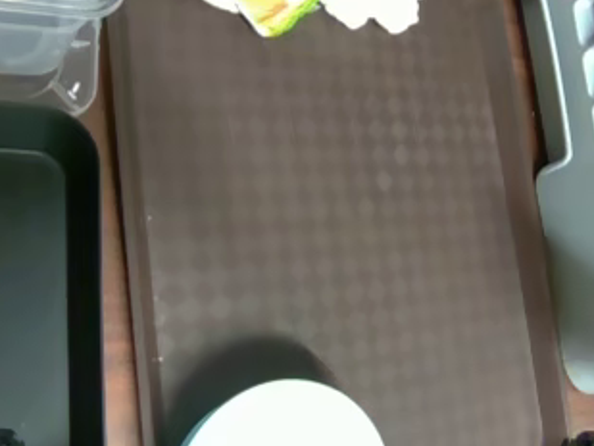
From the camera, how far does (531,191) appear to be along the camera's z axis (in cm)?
47.4

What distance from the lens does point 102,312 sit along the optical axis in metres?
0.317

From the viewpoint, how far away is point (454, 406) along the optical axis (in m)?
0.407

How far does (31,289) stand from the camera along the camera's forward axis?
303 millimetres

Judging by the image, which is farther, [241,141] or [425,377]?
[425,377]

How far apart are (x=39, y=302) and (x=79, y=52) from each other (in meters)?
0.132

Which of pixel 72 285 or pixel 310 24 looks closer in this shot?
pixel 72 285

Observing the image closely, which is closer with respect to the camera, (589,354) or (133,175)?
(133,175)

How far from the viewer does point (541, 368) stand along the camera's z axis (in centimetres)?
44.7

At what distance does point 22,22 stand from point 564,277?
15.44 inches

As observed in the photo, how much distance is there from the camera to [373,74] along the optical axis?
0.428 metres

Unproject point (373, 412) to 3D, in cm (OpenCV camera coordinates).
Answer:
(4.7, 11.6, 37.8)

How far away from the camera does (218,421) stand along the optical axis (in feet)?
0.956

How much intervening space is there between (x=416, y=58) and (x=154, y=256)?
23.9cm

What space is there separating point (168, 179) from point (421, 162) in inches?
7.11

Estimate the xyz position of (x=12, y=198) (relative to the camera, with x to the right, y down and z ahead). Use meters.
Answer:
(-0.141, -0.012, 0.307)

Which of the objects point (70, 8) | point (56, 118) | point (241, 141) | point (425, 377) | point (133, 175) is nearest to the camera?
point (70, 8)

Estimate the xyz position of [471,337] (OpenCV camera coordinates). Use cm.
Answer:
(11.9, 7.8, 42.4)

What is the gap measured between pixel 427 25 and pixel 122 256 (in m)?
0.281

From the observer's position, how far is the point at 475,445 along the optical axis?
16.10 inches

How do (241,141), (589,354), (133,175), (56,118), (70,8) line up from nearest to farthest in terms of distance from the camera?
(70,8), (56,118), (133,175), (241,141), (589,354)

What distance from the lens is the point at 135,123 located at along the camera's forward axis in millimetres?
344

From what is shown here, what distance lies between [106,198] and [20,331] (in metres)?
0.079
